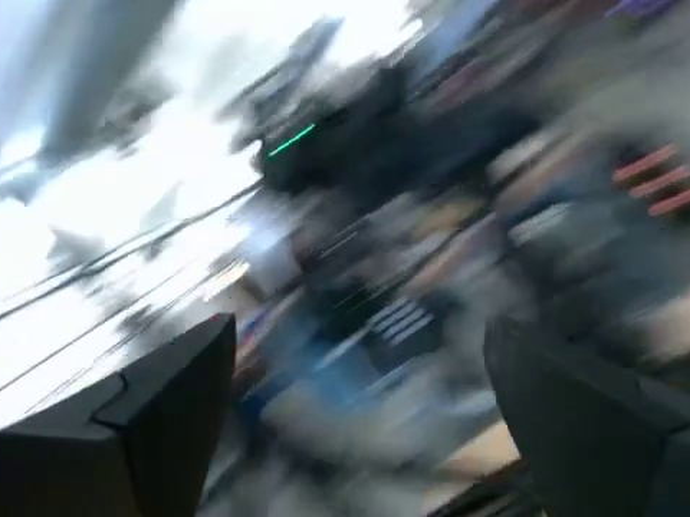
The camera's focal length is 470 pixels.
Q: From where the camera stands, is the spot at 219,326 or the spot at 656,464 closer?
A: the spot at 656,464
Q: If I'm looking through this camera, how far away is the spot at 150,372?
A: approximately 7.3 cm
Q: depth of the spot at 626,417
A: approximately 6.7 cm
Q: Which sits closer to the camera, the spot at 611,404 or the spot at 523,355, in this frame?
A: the spot at 611,404
